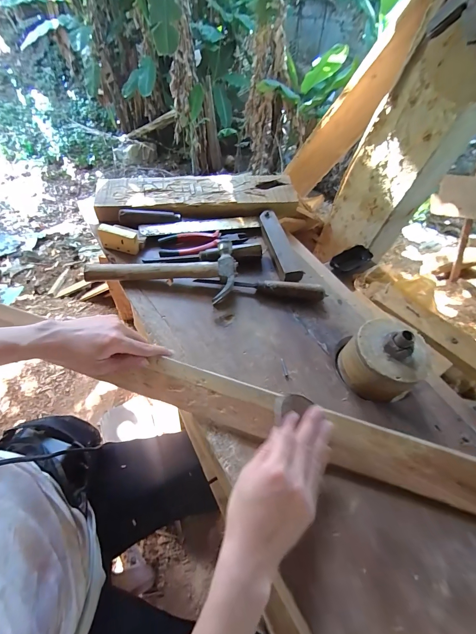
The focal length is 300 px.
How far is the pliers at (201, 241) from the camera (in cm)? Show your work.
Opposite edges: (158, 245), (247, 240)
Real size parallel to the image plane ~ 18.4 cm
Size in pixels = sqrt((247 - 158)**2 + (245 - 240)**2) = 89 px
Depth = focal length * real size / size in pixels = 300 * 18.4 / 89 = 62.0 cm
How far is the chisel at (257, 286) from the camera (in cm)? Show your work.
Opposite edges: (193, 281), (326, 294)
Real size parallel to the image plane ~ 24.7 cm
Size in pixels = sqrt((326 - 193)**2 + (294 - 281)**2) = 134 px
Depth = focal length * real size / size in pixels = 300 * 24.7 / 134 = 55.3 cm
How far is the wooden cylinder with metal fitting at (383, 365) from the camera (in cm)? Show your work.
Opposite edges: (414, 330), (353, 392)
Real size parallel to the image plane ~ 12.7 cm
Size in pixels = sqrt((414 - 353)**2 + (392 - 330)**2) = 87 px
Depth = focal length * real size / size in pixels = 300 * 12.7 / 87 = 43.8 cm
